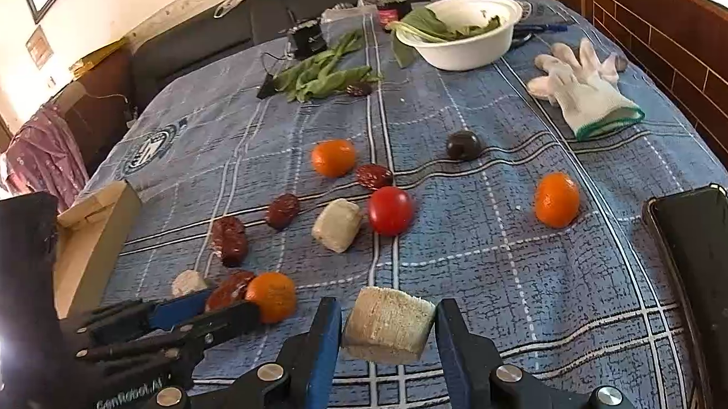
### To head to the dark round fruit located at (x=463, y=145), should the red tomato located at (x=391, y=211) move down or up in the image?
[A] up
[B] down
A

### To bring the dark round fruit located at (x=463, y=145) to the white glove, is the motion to the right or to the left in the image?
[A] left
[B] right
B

### Considering the gripper fingers open to 5 centimeters, is the red tomato located at (x=391, y=211) too wide to fit between them?
[A] Yes
[B] No
B

### Which way, left or right, should the red tomato located at (x=391, y=211) be dragged across the image to reach the white glove?
[A] right
[B] left
A

### Using the pale rough chunk as the baseline, is the red tomato located at (x=391, y=211) farther from the camera or closer to it?
[A] closer
[B] farther
B

### Horizontally, relative to the pale rough chunk, is the white glove left or right in the picture?
[A] right
[B] left
A

